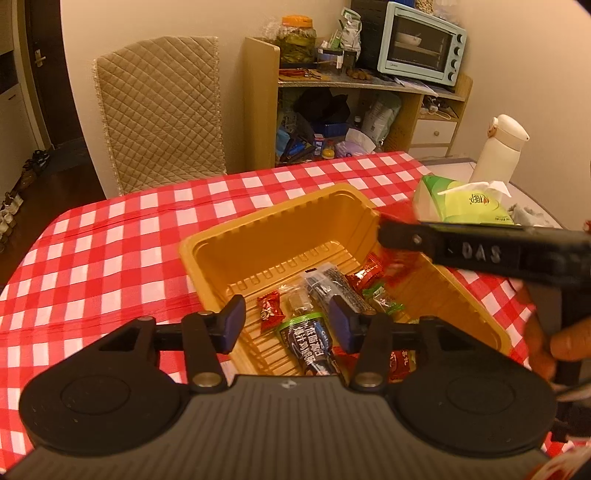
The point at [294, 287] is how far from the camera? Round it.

approximately 29 cm

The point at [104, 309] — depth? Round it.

approximately 25 cm

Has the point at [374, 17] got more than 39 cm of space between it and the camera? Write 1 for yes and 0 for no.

1

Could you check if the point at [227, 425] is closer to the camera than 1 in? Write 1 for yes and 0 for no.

0

